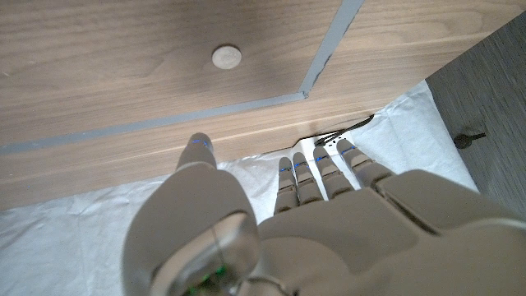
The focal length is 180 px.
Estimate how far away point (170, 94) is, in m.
0.18
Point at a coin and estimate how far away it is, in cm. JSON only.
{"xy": [228, 56], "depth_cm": 14.7}
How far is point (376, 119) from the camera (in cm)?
52.0
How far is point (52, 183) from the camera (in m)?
0.33
